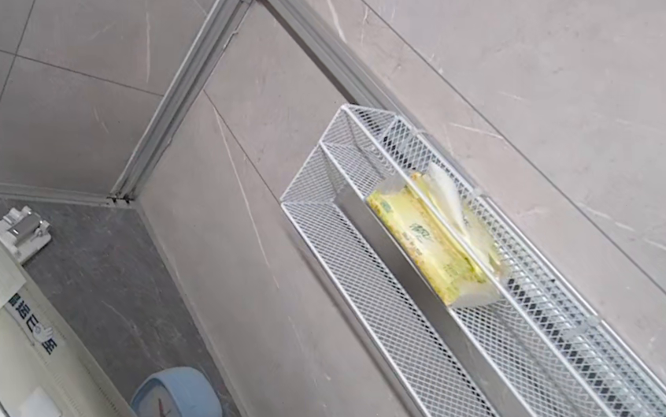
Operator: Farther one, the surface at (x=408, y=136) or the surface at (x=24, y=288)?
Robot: the surface at (x=408, y=136)
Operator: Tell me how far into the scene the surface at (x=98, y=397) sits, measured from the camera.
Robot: 12 inches
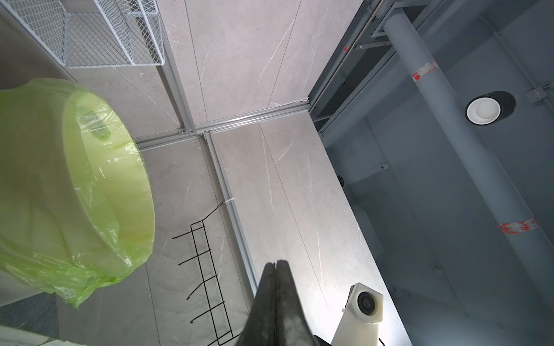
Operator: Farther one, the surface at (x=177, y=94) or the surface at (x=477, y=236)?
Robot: the surface at (x=477, y=236)
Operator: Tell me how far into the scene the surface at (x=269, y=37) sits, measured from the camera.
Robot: 20 inches
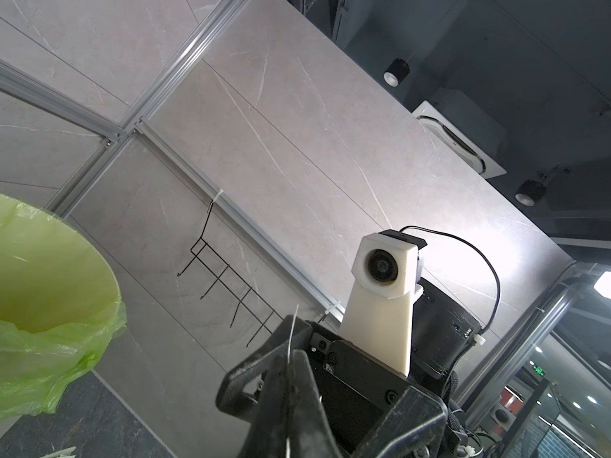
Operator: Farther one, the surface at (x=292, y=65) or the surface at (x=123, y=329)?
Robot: the surface at (x=292, y=65)
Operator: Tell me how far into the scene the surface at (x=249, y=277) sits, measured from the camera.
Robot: 27 inches
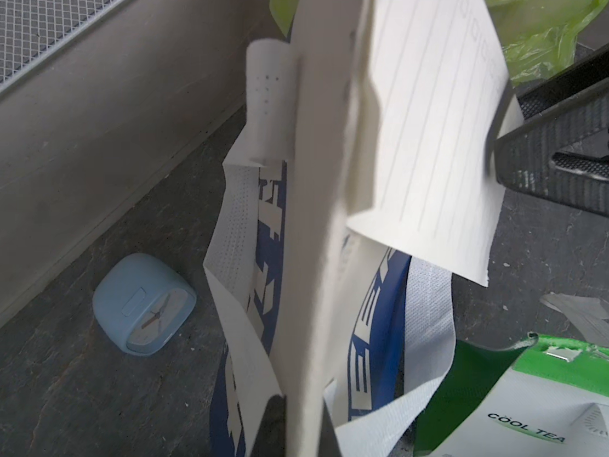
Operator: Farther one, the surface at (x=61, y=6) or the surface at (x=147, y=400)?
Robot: the surface at (x=147, y=400)
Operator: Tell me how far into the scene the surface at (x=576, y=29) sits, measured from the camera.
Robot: 11 inches
